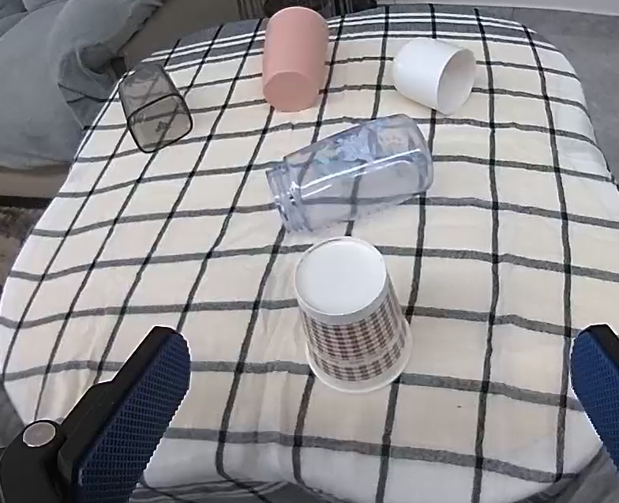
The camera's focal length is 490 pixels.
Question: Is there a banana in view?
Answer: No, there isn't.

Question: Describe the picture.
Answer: Several cups and a clear plastic bottle-like container sit on a checked cloth, with a gripper's two blue-padded fingers at the lower edges and a grey sofa behind.

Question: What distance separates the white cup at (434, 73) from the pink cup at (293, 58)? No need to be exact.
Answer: 6 in

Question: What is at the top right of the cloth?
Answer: It is a plain white cup lying on its side.

